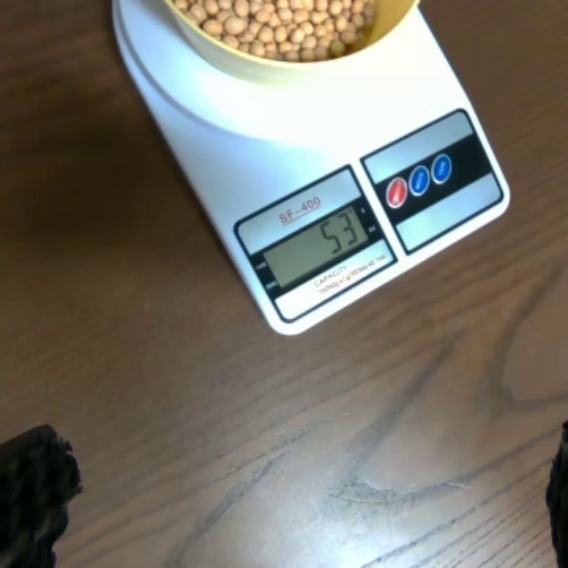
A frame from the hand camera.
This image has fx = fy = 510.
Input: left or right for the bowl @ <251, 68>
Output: Left.
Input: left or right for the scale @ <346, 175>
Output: Right.
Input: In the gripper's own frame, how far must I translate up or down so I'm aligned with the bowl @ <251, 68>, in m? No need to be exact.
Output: 0.06 metres up.
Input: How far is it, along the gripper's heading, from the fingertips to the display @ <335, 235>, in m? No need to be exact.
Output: About 0.17 metres.
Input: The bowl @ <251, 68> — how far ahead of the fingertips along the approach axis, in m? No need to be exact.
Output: About 0.15 metres.
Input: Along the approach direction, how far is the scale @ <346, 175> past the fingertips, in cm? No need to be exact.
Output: About 18 centimetres.
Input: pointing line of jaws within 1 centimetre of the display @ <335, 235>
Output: No.
